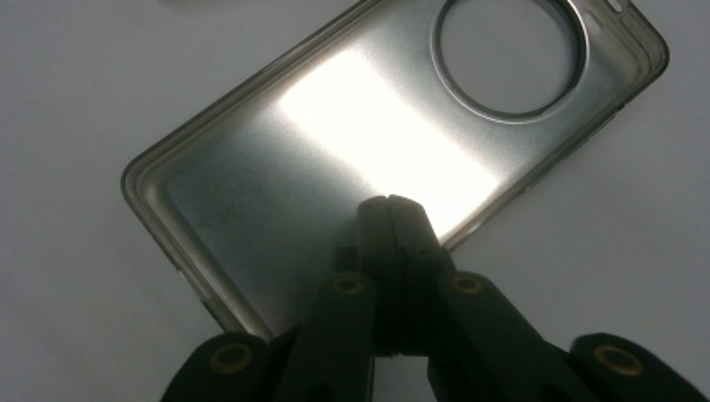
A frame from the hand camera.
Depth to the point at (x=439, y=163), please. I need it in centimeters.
Approximately 12.2 centimetres.
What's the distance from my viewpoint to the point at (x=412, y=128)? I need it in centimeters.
Approximately 12.2 centimetres.
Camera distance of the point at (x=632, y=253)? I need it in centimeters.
Approximately 12.1 centimetres.
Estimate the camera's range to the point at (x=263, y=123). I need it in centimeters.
Approximately 11.9 centimetres.
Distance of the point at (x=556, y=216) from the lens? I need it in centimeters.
Approximately 12.0 centimetres.
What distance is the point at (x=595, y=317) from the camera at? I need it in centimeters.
Approximately 11.7 centimetres.
